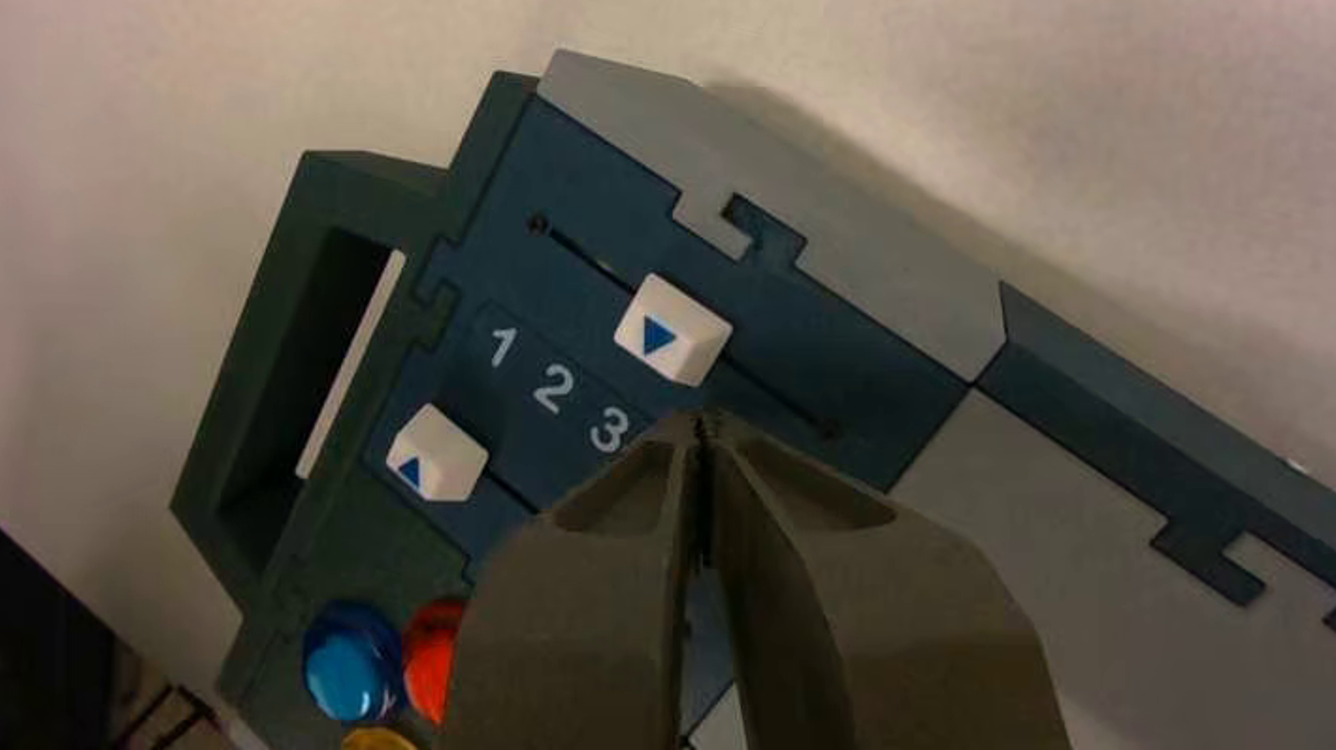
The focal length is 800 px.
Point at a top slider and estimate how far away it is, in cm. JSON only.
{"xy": [673, 328], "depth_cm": 14.1}
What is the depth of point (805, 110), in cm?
22.5
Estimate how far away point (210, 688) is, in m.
0.373
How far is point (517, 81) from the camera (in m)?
0.162
